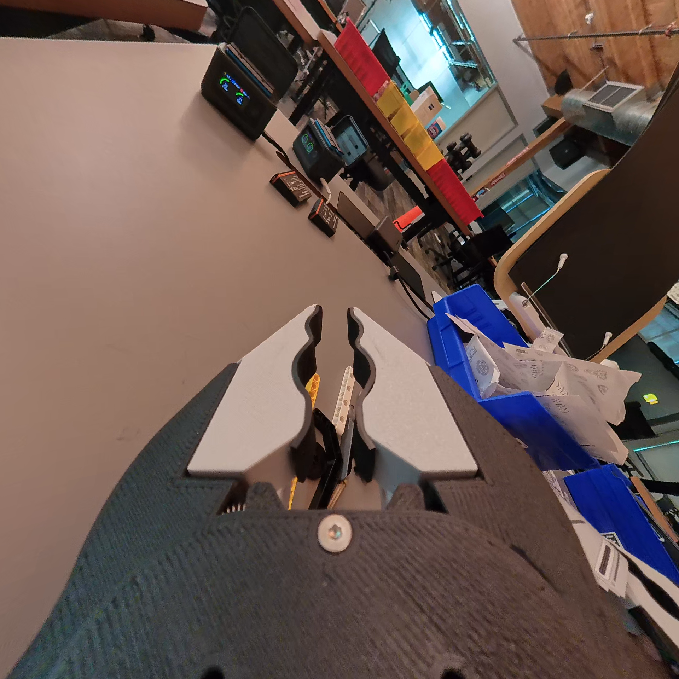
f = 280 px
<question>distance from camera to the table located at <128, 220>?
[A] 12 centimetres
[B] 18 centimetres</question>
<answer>B</answer>
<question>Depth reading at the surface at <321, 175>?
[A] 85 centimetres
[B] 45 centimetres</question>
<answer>B</answer>
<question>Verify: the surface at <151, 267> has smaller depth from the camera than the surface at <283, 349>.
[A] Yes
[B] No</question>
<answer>B</answer>
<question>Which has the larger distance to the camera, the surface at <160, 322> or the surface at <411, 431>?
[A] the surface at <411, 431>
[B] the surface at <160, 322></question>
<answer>B</answer>
